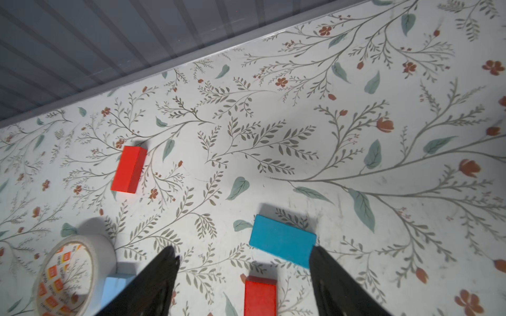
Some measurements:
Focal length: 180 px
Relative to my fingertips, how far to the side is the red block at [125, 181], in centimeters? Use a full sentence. I need to move sideways to line up with the red block at [125, 181], and the move is 16.3 centimeters left.
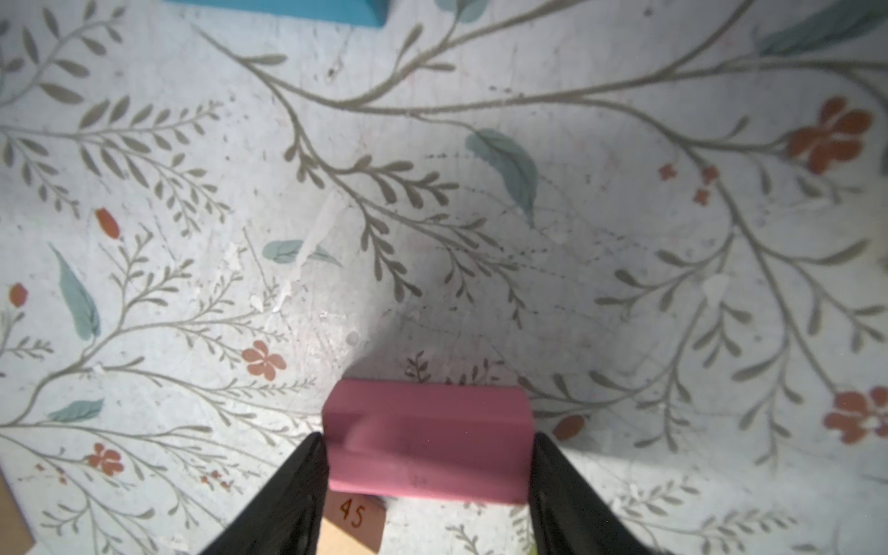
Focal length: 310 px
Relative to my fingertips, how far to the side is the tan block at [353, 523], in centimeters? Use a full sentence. I need to move sideways to line up with the tan block at [353, 523], and the move is 2.7 centimeters left.
